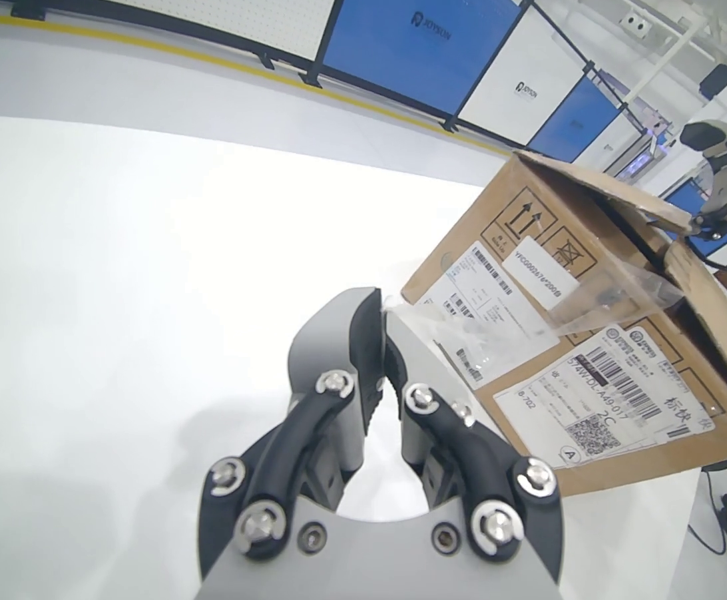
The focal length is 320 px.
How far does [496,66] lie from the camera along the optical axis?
2627 millimetres

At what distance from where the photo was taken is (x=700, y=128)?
1.066ft

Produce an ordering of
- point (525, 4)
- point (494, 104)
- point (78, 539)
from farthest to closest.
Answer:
point (494, 104) > point (525, 4) > point (78, 539)

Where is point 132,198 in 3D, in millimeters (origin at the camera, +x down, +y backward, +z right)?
(-80, -258, -184)

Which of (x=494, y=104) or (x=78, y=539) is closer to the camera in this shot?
(x=78, y=539)

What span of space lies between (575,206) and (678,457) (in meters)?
0.183

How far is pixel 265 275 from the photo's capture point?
27.1 centimetres

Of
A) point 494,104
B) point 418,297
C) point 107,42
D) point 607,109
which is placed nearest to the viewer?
point 418,297

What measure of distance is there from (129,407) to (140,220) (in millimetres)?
148

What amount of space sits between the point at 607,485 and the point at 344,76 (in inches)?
107.58

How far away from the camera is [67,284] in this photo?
19.9 cm

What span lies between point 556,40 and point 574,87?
31.23 inches

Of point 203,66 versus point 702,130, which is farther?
point 203,66

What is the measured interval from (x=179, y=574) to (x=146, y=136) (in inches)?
13.55

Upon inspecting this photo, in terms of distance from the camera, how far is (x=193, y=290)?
23.5 cm

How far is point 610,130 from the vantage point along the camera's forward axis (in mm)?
4211

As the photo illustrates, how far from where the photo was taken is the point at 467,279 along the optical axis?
273mm

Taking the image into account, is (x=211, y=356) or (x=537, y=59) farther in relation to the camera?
(x=537, y=59)

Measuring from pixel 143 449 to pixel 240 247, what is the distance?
16.7 cm

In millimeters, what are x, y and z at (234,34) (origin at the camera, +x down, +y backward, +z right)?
(-1539, -1858, -756)

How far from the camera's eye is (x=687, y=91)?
509.7 centimetres

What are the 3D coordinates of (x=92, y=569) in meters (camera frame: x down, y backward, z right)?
(0.119, -0.131, -0.122)

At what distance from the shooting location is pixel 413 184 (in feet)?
1.643
